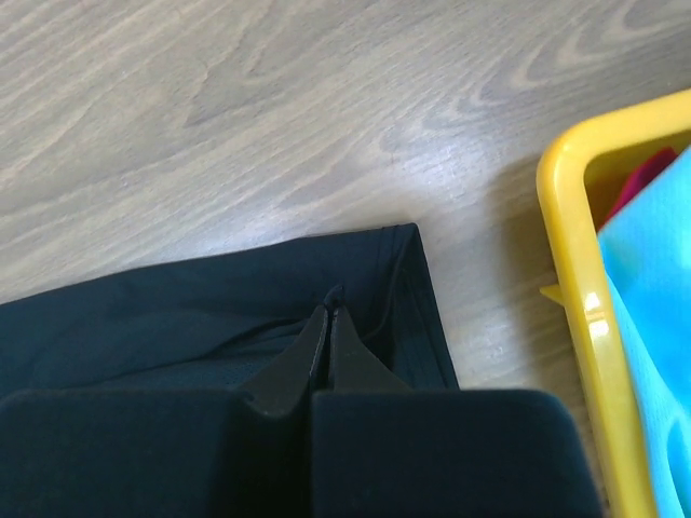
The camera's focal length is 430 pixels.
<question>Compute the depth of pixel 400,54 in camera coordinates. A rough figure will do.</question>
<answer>20 cm.</answer>
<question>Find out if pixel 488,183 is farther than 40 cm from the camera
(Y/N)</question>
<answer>N.</answer>
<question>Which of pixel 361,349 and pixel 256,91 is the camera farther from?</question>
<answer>Pixel 256,91.</answer>
